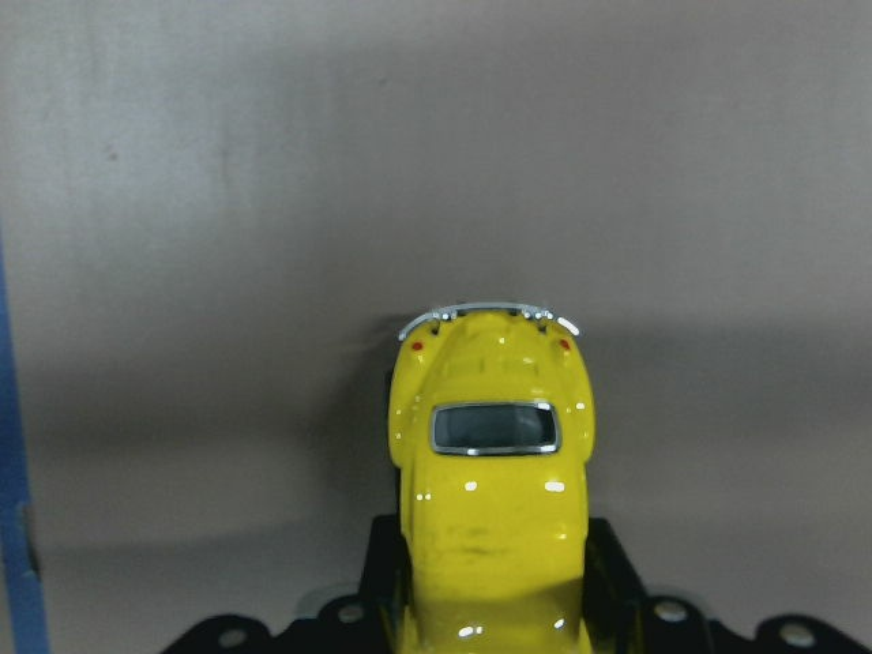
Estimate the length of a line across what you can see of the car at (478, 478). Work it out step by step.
Real size ~ 4.2 cm
Edges: (399, 478), (585, 478)
Apparent size = 585 - 399 = 186 px
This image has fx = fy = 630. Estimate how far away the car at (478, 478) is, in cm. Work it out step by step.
Depth = focal length * real size / apparent size = 630 * 4.2 / 186 = 14.2 cm
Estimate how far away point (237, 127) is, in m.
0.163
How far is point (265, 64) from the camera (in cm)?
16.0
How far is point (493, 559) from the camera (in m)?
0.134
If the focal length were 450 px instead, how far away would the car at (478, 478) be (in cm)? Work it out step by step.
Depth = focal length * real size / apparent size = 450 * 4.2 / 186 = 10.2 cm
